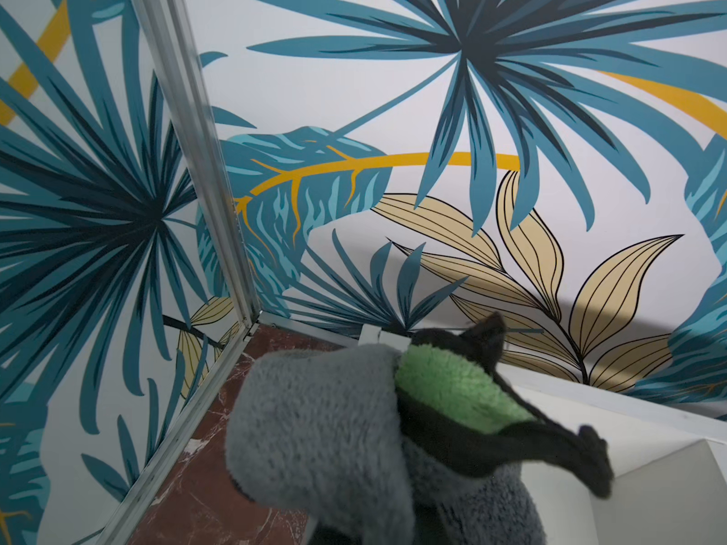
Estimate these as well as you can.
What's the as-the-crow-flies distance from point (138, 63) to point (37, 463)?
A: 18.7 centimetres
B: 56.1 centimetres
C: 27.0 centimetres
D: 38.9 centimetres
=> D
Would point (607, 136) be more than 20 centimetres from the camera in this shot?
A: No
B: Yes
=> B
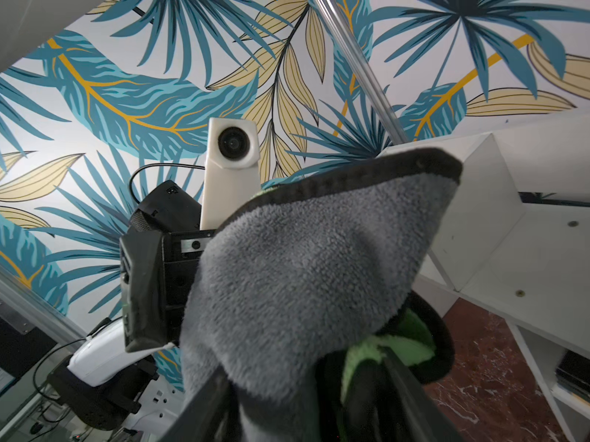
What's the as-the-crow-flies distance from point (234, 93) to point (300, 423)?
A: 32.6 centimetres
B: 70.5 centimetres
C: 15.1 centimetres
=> B
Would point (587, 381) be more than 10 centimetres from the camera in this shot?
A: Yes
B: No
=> A
